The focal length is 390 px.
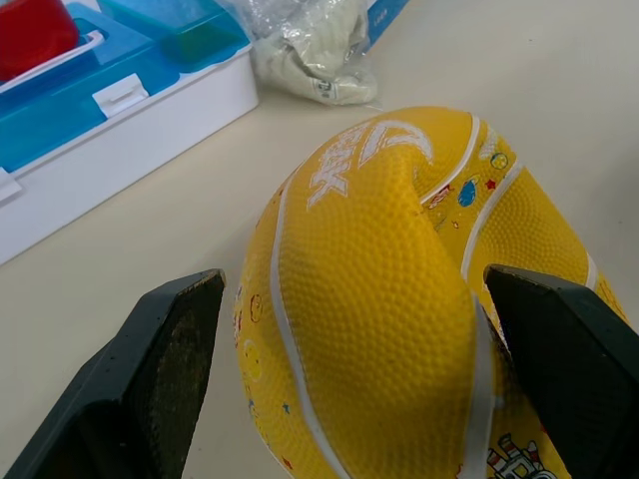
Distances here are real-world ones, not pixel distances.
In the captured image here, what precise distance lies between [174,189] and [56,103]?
0.105 metres

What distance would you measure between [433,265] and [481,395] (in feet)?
0.084

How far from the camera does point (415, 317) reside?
0.245 ft

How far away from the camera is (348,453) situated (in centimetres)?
8.1

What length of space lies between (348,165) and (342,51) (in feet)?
1.030

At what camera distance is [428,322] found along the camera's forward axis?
0.074 metres

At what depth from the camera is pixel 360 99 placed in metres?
0.382

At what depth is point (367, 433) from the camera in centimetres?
7.7

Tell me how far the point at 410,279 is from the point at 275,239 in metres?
0.042

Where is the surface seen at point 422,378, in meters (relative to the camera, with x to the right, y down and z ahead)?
(0.019, 0.026, 0.072)

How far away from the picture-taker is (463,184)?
119mm

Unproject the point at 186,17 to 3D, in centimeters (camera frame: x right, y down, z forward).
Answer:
(-11.5, -19.3, 33.3)

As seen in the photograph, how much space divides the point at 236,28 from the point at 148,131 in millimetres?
120

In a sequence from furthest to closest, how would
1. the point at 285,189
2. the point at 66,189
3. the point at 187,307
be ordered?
the point at 66,189 > the point at 285,189 > the point at 187,307

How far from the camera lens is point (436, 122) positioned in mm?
116

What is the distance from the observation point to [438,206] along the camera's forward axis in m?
0.115

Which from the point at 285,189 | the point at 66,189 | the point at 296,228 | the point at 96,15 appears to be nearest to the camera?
the point at 296,228

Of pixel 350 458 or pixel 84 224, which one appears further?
pixel 84 224

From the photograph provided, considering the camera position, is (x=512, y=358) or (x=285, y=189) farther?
(x=285, y=189)

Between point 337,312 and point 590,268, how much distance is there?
10.8 centimetres

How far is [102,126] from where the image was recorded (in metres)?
0.302

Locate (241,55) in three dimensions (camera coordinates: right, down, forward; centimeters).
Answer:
(-7.2, -17.0, 35.6)

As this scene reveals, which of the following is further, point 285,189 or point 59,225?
point 59,225
